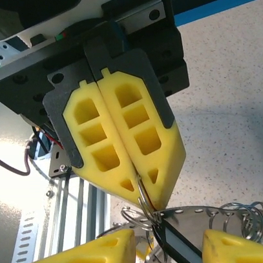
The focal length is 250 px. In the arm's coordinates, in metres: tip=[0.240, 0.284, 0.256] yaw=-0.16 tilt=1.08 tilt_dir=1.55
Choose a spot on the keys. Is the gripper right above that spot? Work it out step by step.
Keys: pixel (176, 246)
Spot straight below the gripper: (176, 249)
Gap right in the picture ≈ 0.000 m
Gap up in the picture ≈ 0.002 m
Picture right, in the arm's axes = (cos(yaw), sin(yaw)) = (cos(-0.16), sin(-0.16)) = (0.987, -0.159)
Picture up, in the arm's axes = (-sin(yaw), cos(yaw)) = (0.159, 0.987)
Move = gap right × picture right + gap up × picture up = 0.000 × (0.987, -0.159) + 0.002 × (0.159, 0.987) = (0.000, 0.002) m
Goal = tip + move = (0.240, 0.284) + (0.000, 0.002) = (0.240, 0.286) m
Distance to move = √(0.000² + 0.002²) = 0.002 m
Lined up (within 0.02 m)? 0.002 < 0.02, so yes
